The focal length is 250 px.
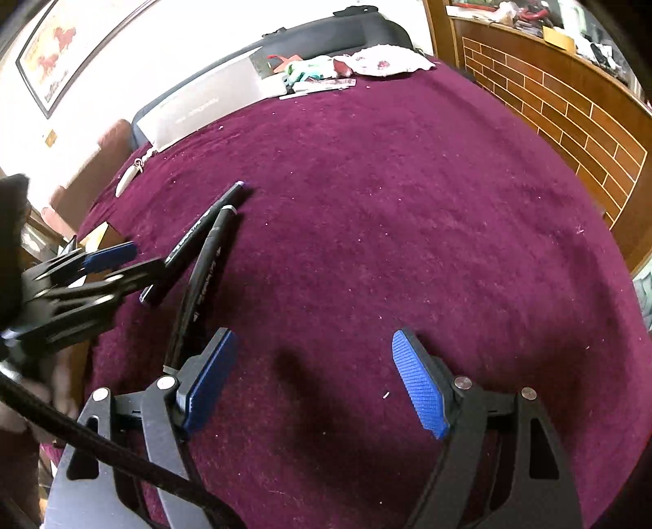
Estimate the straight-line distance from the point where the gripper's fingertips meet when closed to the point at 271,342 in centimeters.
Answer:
2.8

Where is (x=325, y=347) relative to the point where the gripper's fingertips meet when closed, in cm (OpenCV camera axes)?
(0.6, 0.6, 0.0)

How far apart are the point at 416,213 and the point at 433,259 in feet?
0.124

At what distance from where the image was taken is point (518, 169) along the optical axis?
143 millimetres

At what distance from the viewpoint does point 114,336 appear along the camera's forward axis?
0.626 ft

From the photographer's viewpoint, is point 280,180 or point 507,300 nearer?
point 507,300

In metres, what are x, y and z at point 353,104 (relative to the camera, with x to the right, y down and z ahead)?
(0.052, -0.210, 0.272)

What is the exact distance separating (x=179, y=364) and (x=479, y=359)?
7.03 inches

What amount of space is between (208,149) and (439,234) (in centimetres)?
35.3

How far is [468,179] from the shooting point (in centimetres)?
15.6

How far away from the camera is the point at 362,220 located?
0.548 ft

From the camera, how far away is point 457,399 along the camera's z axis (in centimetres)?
6.2

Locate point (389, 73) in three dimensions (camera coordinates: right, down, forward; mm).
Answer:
(117, -296, 286)

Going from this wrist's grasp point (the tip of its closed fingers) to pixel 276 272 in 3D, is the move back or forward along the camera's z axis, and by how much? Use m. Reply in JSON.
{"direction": "forward", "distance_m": 0.038}

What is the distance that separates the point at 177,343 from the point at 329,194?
6.21 inches

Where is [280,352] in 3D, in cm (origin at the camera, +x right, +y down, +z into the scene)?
(-1.8, 4.8, 13.6)

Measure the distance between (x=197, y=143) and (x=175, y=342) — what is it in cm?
37.1

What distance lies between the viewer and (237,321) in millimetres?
156

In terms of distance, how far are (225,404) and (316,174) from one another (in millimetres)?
191

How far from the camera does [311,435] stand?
0.106 m

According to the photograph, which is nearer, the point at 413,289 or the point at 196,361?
the point at 196,361

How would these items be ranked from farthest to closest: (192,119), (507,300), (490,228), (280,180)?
(192,119), (280,180), (490,228), (507,300)

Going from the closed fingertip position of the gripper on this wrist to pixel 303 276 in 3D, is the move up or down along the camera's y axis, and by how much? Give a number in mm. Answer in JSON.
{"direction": "up", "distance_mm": 31}

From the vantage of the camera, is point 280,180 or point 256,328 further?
point 280,180

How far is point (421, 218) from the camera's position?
15.3cm

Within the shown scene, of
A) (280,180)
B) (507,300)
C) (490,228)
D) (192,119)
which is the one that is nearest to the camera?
(507,300)

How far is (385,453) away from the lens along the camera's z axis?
9.0 centimetres
